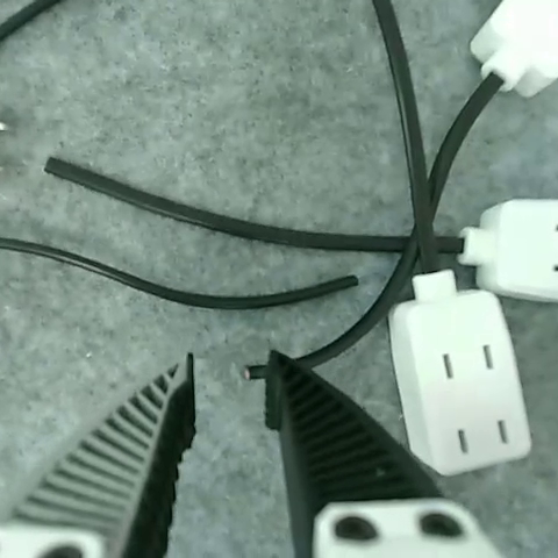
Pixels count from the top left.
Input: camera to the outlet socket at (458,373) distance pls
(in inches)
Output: 5.8
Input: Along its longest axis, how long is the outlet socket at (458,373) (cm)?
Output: 5.6
